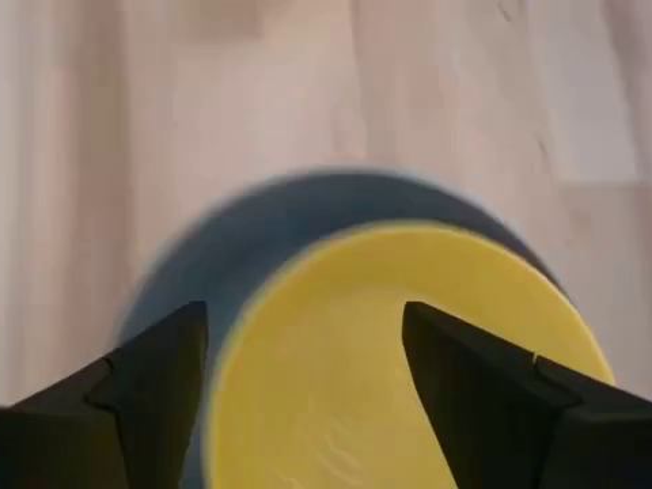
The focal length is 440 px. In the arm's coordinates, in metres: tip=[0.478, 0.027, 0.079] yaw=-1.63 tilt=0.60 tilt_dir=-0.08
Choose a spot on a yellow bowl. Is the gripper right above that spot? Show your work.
Yellow bowl: at (317, 421)
Spot straight below the gripper: (302, 330)
Offset right in the picture ≈ 0.006 m
Offset up in the picture ≈ -0.027 m
Picture right, in the arm's axes = (cos(yaw), sin(yaw)) = (cos(-1.63), sin(-1.63)) = (-0.059, -0.998)
Picture up, in the arm's axes = (-sin(yaw), cos(yaw)) = (0.998, -0.059)
Move = offset right × picture right + offset up × picture up = 0.006 × (-0.059, -0.998) + (-0.027) × (0.998, -0.059) = (-0.027, -0.004) m
Target = tip + move = (0.478, 0.027) + (-0.027, -0.004) = (0.451, 0.023) m
Distance to move = √((-0.027)² + (-0.004)²) = 0.027 m
Lined up (within 0.02 m)? 0.027 ≥ 0.02, so no
